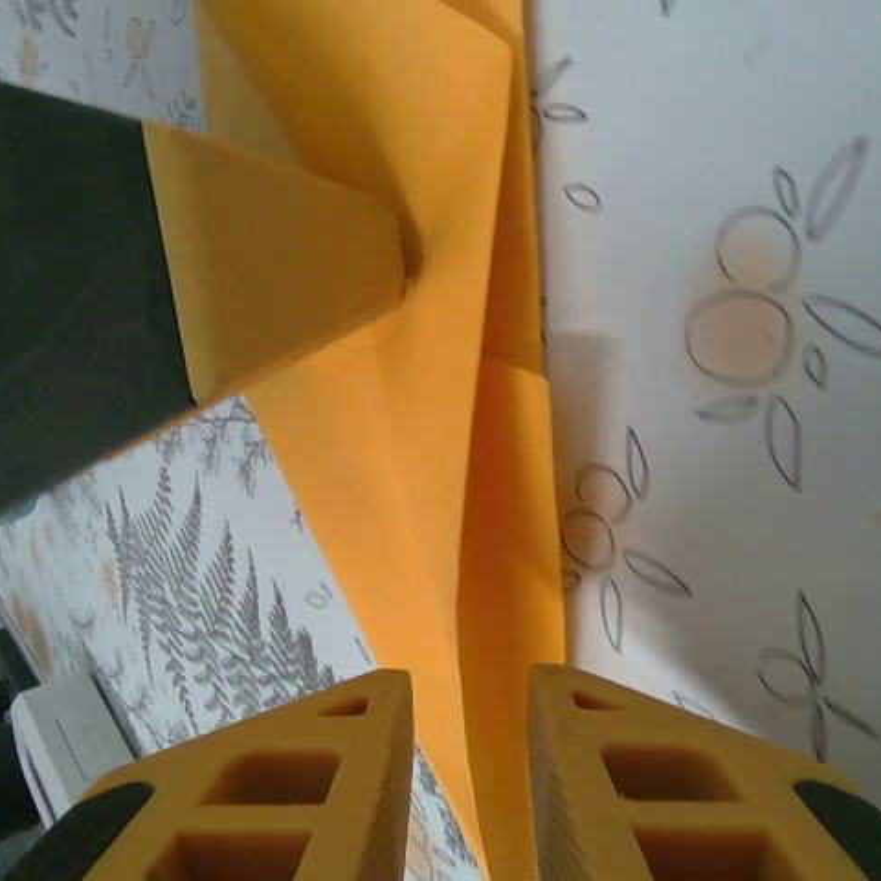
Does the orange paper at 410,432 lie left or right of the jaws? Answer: left
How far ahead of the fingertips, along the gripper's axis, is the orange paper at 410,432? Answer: roughly 0.045 meters
